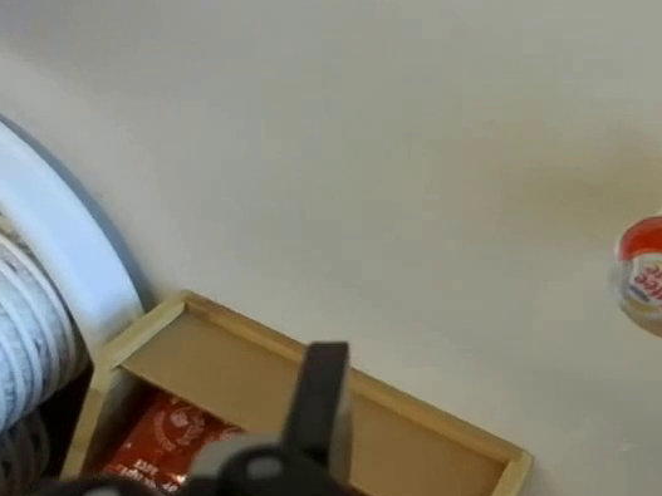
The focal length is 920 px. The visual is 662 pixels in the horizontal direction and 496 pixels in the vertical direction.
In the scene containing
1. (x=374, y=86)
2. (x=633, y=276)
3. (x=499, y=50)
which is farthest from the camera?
(x=374, y=86)

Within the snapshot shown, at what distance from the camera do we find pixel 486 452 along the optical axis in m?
0.353

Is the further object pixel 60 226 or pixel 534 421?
pixel 60 226

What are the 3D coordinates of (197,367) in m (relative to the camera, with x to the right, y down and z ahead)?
(-0.053, 0.048, 0.377)

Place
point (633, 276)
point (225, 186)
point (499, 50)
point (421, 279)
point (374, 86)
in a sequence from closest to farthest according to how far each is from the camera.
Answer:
point (633, 276) → point (499, 50) → point (374, 86) → point (421, 279) → point (225, 186)

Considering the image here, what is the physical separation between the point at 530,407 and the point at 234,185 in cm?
14.3

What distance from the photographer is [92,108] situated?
38.8 cm

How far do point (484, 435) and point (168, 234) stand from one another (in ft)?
0.512

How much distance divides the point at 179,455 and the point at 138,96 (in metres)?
0.140

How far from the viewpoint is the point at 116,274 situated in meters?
0.405

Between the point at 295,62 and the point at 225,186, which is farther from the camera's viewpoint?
the point at 225,186

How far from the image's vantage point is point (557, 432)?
1.111 ft

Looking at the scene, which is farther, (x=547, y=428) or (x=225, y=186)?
(x=225, y=186)

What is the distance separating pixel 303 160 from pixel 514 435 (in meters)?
0.132

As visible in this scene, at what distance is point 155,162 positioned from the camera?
1.255ft

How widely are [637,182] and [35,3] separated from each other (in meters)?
0.243

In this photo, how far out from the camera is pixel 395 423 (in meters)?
0.364

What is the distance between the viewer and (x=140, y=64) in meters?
0.362

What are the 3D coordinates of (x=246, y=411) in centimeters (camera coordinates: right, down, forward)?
(-3.2, 6.3, 36.1)

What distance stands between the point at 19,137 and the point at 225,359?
12.9cm

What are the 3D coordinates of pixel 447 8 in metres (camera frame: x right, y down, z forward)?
(0.036, -0.074, 0.284)

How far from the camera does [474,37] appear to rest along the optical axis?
0.283 meters

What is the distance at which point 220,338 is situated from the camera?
1.283 feet
